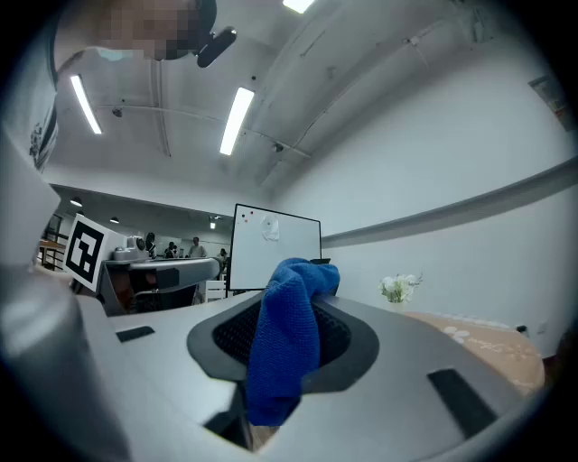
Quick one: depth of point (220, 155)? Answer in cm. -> roughly 276 cm
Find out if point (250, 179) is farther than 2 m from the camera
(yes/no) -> yes
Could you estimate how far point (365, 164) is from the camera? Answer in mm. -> roughly 1431 mm
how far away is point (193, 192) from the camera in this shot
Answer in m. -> roughly 2.69 m
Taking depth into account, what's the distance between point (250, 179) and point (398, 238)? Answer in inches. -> roughly 137 in
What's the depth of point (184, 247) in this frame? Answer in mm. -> roughly 4211 mm
